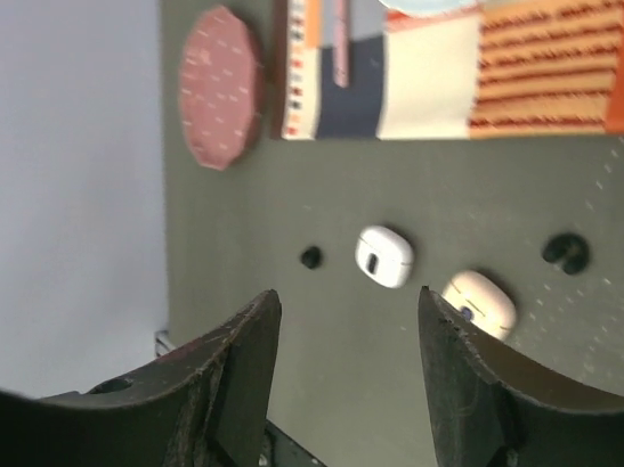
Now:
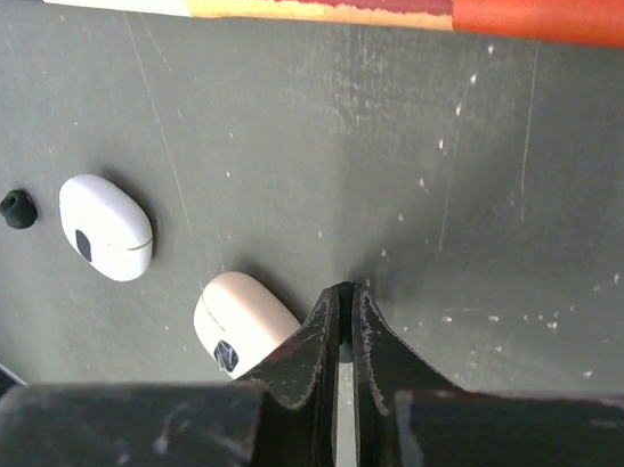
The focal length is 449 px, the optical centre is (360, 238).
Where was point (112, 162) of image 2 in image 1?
[391, 220]
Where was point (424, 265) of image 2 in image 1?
[590, 250]
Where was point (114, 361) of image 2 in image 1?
[347, 368]
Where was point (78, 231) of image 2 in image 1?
[371, 254]
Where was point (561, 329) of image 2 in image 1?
out of view
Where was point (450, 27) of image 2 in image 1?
[603, 132]
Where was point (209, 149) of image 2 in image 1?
[461, 204]
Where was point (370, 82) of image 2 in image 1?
[560, 160]
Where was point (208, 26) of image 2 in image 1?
[471, 144]
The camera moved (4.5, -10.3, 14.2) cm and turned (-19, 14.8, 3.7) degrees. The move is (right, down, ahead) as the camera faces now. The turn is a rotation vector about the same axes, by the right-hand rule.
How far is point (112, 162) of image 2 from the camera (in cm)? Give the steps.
In image 1: (391, 220)
Lens distortion: small
Corrected for the turn = (391, 220) rotated by (19, -14.8, -3.7) degrees = (264, 62)
Disparity in x = 264 - 112 = 152 px
Pixels from centre = 264 - 360 = -96 px
Depth = (focal length * move right - pixels from centre * move ahead) / disparity = (449 * 4.5 - (-96) * 14.2) / 152 = (2020.5 - (-1363.2)) / 152 = 3383.7 / 152 = 22.3 cm
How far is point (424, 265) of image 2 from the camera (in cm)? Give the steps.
In image 1: (590, 250)
Lens distortion: small
Corrected for the turn = (590, 250) rotated by (19, -14.8, -3.7) degrees = (460, 91)
Disparity in y = 91 - 265 = -174 px
Pixels from centre = 91 - 238 = -147 px
Depth = (focal length * move down - pixels from centre * move ahead) / disparity = (449 * (-10.3) - (-147) * 14.2) / (-174) = (-4624.7 - (-2087.4)) / (-174) = -2537.3 / (-174) = 14.6 cm
